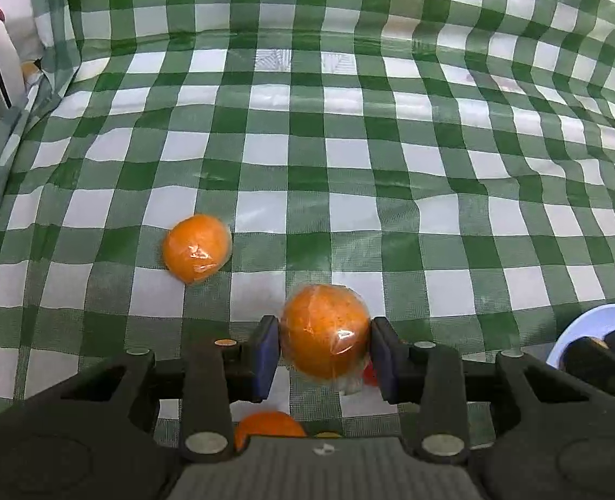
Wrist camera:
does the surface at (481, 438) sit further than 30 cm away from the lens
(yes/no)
No.
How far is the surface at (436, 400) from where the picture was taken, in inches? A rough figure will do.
Approximately 3 in.
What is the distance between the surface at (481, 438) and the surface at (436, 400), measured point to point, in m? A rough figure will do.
Best guess: 0.16 m.
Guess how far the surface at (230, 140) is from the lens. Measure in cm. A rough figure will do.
That's 28 cm.
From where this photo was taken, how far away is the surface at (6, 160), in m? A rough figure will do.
I'd say 0.24 m.
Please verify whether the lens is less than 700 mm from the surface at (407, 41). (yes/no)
Yes.
